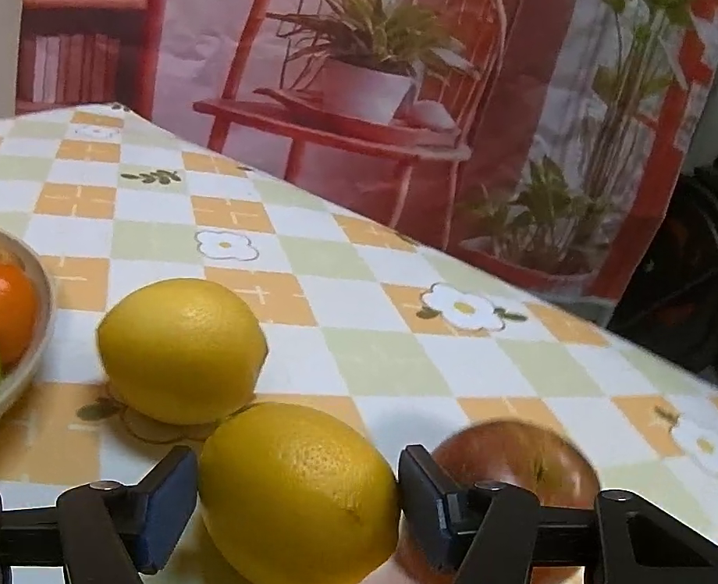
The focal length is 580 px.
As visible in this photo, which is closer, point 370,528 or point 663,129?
point 370,528

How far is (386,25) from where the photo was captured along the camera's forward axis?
808mm

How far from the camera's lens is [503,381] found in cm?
30.5

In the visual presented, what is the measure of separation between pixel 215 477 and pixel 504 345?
0.799 ft

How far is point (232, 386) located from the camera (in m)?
0.196

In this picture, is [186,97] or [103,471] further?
[186,97]

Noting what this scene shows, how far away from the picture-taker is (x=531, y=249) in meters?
1.092

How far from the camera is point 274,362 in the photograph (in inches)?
10.42

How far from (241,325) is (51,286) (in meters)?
0.091

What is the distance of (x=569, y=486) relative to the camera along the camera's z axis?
159mm

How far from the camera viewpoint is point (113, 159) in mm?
437

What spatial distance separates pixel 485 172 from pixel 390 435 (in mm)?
815

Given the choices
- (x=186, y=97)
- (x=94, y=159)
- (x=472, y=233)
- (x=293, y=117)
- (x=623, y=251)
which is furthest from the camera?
(x=623, y=251)

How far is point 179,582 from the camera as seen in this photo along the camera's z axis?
0.154 m

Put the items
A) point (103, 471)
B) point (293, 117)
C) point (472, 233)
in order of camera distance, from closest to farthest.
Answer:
point (103, 471)
point (293, 117)
point (472, 233)

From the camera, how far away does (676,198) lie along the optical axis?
1.161 m

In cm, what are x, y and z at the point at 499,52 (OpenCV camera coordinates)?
(23.3, -38.7, 87.3)

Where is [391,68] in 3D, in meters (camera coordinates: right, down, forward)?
(0.054, -0.341, 0.845)

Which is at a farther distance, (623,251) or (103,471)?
(623,251)

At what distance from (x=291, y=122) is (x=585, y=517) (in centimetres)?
83.0

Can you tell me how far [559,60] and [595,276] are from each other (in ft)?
1.541

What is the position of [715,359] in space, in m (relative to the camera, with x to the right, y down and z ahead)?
(0.775, 0.133, 1.084)

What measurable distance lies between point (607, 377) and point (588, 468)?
19.0 centimetres
